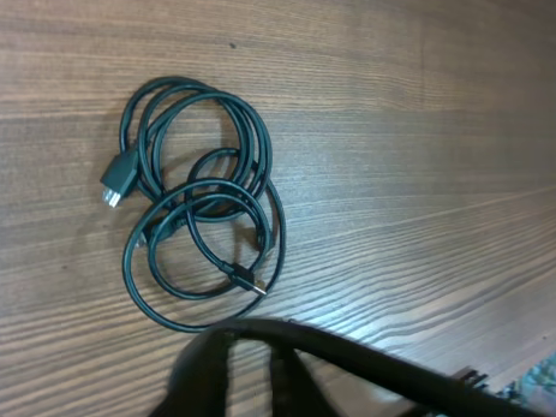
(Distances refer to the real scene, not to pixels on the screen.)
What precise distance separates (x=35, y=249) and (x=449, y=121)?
17.87 inches

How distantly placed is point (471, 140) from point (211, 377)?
0.523 m

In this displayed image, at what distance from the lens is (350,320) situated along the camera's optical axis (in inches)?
15.84

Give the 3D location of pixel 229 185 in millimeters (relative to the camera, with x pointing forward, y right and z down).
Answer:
(288, -36, -17)

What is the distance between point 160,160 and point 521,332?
23.95 inches

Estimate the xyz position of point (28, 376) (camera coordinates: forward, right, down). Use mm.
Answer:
(240, -162, 109)

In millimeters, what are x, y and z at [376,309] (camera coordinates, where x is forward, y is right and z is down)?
(425, 105, 109)

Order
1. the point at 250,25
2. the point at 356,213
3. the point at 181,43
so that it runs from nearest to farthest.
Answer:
the point at 181,43 → the point at 250,25 → the point at 356,213

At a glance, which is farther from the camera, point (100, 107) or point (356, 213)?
point (356, 213)

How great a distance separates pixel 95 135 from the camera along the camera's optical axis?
0.257 meters

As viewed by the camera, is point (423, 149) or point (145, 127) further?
point (423, 149)

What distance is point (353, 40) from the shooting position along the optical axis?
15.19 inches

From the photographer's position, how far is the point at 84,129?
253mm

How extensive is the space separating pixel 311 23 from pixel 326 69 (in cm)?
4.2

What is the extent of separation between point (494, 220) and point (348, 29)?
34.0 centimetres

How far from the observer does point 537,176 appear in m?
0.612

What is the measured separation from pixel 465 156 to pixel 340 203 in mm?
217

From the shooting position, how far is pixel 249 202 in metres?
0.303

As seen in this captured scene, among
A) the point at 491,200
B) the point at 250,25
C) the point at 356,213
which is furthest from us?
the point at 491,200

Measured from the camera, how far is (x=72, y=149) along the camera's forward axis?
0.818 ft

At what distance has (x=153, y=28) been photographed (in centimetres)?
27.6

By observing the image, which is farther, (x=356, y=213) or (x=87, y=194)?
(x=356, y=213)

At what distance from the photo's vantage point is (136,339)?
0.916 feet
